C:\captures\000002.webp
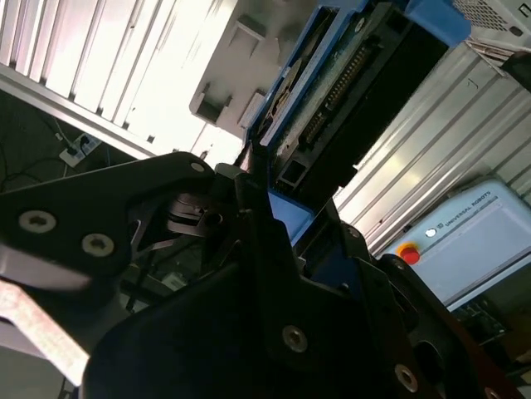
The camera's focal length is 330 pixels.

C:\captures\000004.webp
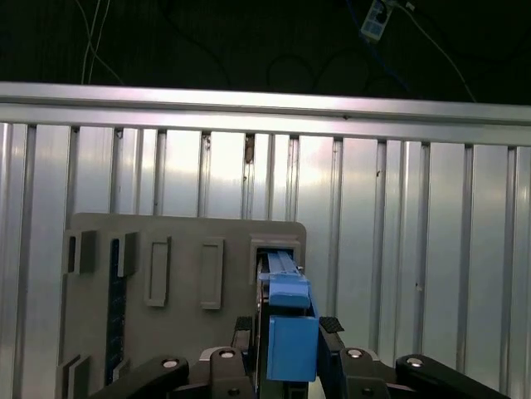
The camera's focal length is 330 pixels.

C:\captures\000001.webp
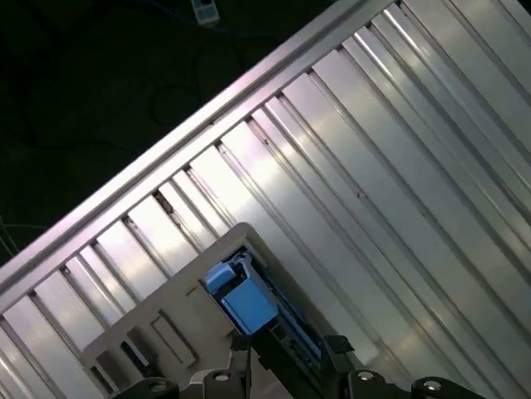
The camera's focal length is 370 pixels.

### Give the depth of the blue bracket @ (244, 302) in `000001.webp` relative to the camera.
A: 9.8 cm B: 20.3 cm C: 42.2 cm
B

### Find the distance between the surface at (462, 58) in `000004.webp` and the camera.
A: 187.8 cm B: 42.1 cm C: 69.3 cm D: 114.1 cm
D

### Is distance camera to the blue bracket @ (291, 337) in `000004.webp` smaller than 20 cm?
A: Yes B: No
A

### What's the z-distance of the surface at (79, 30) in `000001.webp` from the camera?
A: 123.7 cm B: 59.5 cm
A

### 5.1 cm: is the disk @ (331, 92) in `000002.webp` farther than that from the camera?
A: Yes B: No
A

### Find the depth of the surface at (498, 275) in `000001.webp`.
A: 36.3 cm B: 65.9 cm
A

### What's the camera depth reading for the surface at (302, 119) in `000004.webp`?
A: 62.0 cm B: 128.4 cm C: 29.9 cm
C

